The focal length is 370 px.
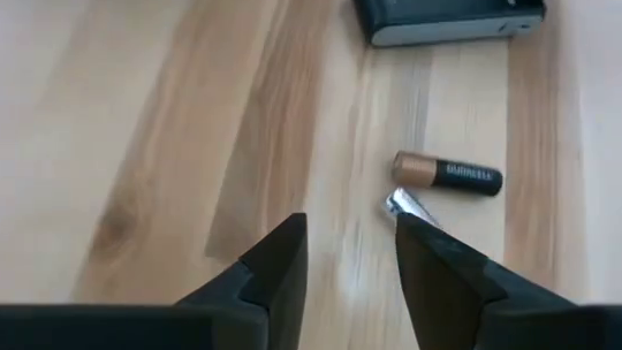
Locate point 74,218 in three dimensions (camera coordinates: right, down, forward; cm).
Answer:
(-9.5, 1.7, 15.0)

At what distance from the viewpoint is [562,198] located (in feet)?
0.60

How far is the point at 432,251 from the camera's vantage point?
7.8cm

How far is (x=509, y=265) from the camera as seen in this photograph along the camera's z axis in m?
0.17

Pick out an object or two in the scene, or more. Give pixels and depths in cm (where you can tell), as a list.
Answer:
- black block (448, 4): 18.7 cm
- copper-and-black battery (448, 173): 16.9 cm
- silvery battery (407, 205)

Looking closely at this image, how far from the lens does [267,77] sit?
0.596ft

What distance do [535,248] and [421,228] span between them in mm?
116

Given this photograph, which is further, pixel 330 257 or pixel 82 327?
pixel 330 257

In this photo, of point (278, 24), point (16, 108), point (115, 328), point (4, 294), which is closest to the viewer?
point (115, 328)

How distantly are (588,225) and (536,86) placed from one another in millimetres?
78

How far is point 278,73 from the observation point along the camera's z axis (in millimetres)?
183

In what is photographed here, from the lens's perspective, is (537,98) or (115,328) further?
(537,98)

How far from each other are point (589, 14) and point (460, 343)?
0.25 metres

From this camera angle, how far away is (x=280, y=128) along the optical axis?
0.17 meters

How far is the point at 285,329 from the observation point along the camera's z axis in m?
0.07

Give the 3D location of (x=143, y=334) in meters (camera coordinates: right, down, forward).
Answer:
(-0.016, 0.015, 0.035)

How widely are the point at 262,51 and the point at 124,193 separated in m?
0.09

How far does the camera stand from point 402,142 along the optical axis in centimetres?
18.1
